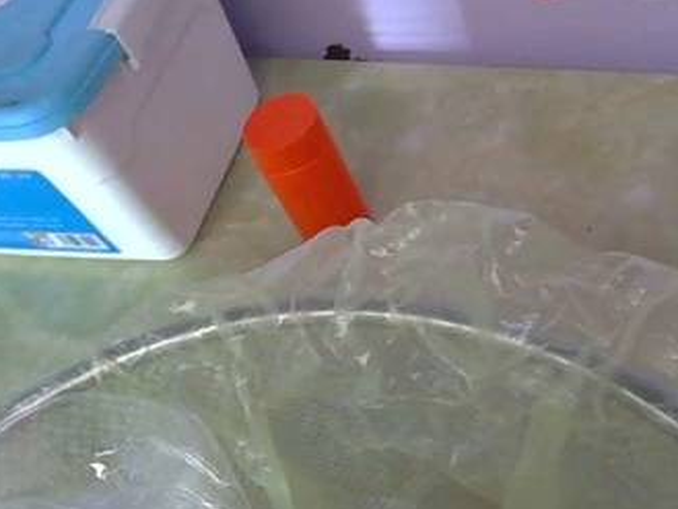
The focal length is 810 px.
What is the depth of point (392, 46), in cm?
68.9
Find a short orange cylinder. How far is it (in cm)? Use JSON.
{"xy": [285, 132], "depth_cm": 49.9}
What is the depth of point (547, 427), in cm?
18.0
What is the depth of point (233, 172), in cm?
65.6
